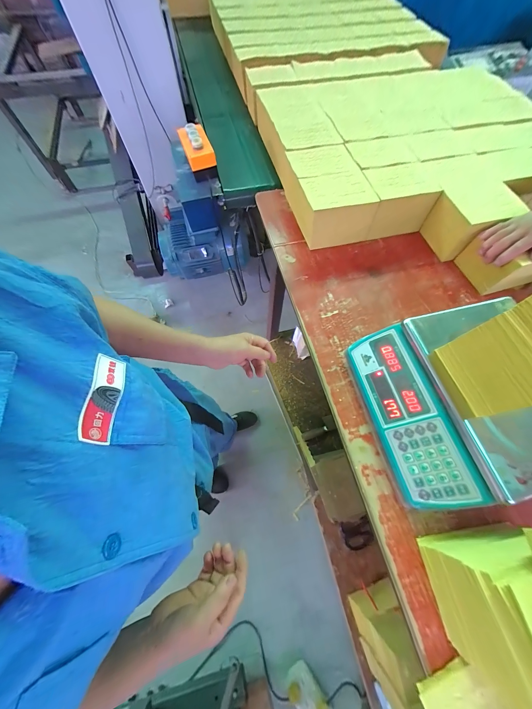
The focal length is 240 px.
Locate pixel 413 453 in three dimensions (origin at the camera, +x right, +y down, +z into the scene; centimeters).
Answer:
(23.8, 16.0, 38.8)

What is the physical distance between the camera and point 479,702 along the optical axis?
0.993 ft

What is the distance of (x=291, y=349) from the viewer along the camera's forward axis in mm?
1101

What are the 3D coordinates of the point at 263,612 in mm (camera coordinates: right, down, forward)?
(-11, 1061, 988)

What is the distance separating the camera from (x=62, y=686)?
17.7 cm

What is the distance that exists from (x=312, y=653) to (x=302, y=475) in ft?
2.06

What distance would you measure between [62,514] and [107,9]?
115.9 centimetres

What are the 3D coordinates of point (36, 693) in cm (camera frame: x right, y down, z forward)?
(-15.5, 23.0, 16.3)

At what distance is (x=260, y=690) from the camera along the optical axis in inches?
31.50

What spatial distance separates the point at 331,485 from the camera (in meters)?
0.78

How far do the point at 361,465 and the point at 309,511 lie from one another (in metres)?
0.89

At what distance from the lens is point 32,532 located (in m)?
0.14

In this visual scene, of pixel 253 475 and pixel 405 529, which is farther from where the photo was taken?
pixel 253 475

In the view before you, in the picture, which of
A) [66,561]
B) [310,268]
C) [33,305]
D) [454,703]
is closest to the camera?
[66,561]

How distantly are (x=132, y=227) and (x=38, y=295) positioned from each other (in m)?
1.42

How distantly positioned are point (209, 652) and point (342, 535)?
29.99 inches

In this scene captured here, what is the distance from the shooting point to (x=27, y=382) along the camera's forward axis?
6.48 inches

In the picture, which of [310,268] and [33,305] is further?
[310,268]

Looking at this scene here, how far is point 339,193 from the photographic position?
56.8 cm

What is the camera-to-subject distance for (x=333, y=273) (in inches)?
23.61

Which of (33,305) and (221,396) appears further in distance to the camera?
(221,396)

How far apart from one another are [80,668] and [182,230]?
4.614ft

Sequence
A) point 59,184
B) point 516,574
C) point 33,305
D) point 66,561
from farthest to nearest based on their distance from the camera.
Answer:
point 59,184, point 516,574, point 33,305, point 66,561
